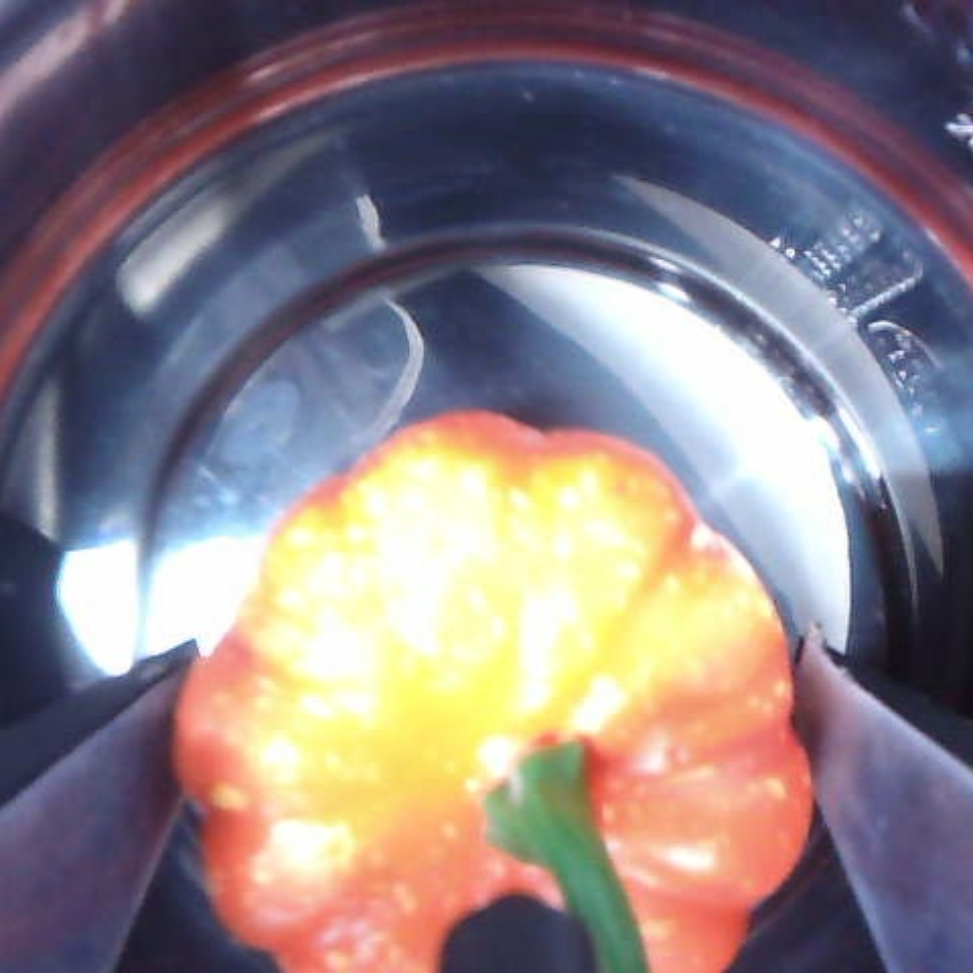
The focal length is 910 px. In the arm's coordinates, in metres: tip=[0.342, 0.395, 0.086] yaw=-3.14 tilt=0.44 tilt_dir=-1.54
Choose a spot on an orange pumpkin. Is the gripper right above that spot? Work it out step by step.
Orange pumpkin: at (448, 611)
Going straight down, the gripper lands at: (501, 660)
Gap right in the image ≈ -0.005 m
Gap up in the image ≈ 0.009 m
Image right, in the arm's axes = (cos(yaw), sin(yaw)) = (cos(-3.14), sin(-3.14)) = (-1.000, -0.002)
Image up, in the arm's axes = (-sin(yaw), cos(yaw)) = (0.002, -1.000)
Move = gap right × image right + gap up × image up = -0.005 × (-1.000, -0.002) + 0.009 × (0.002, -1.000) = (0.005, -0.009) m
Goal = tip + move = (0.342, 0.395) + (0.005, -0.009) = (0.347, 0.386) m
Distance to move = √(0.005² + (-0.009)²) = 0.010 m
Lined up (within 0.02 m)? 0.010 < 0.02, so yes
